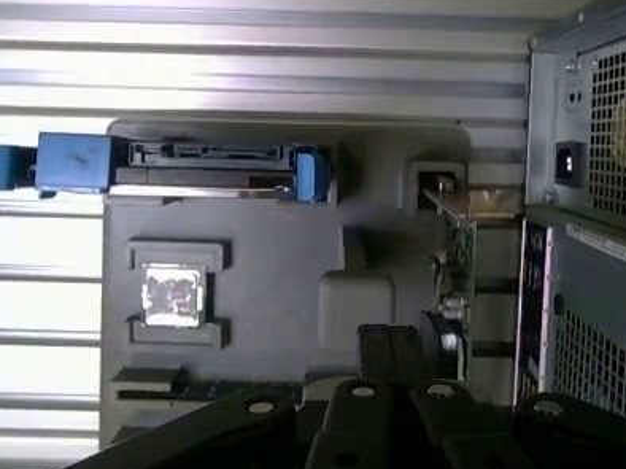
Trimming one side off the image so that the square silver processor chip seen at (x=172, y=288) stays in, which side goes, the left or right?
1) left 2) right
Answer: 2
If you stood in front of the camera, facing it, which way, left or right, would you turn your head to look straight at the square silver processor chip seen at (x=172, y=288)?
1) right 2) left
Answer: 1
